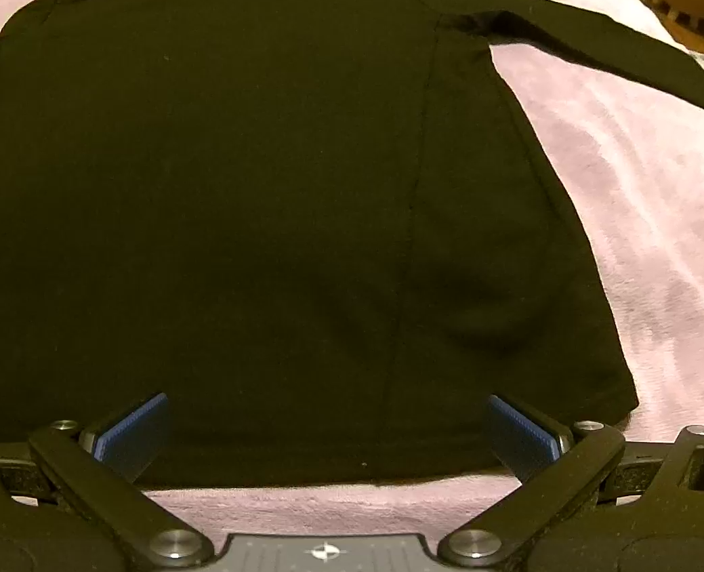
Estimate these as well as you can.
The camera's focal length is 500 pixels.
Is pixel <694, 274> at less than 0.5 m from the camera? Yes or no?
Yes

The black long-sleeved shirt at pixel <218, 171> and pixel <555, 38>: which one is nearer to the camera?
The black long-sleeved shirt at pixel <218, 171>

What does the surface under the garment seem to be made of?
It seems to be a soft, plush fabric.

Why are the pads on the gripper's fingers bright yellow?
They're actually blue, not yellow.

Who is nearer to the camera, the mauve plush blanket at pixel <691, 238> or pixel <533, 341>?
Pixel <533, 341>

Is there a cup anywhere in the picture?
No, there's no cup.

